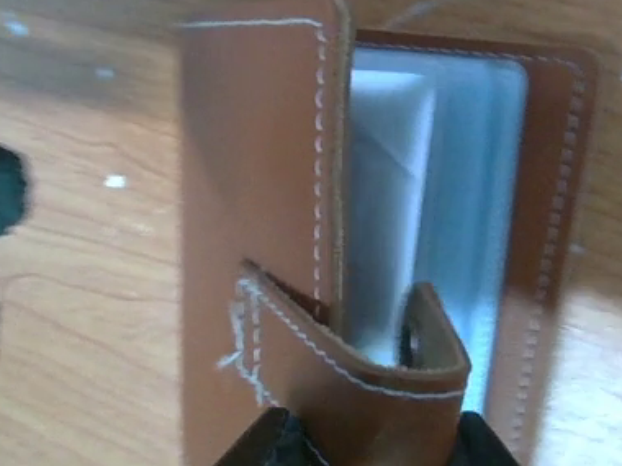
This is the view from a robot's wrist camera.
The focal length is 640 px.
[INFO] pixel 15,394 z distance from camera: 21 cm
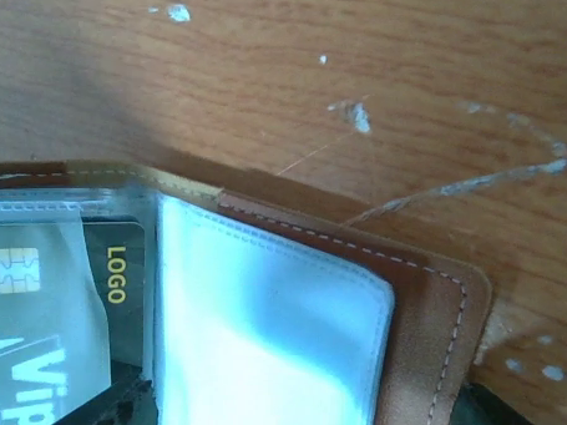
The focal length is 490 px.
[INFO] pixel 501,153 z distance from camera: 8 cm
